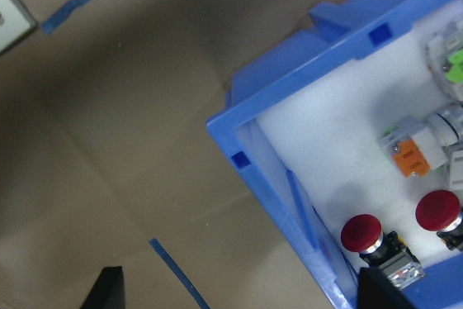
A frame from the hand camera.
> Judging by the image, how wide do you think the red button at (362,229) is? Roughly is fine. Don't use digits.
Four centimetres.
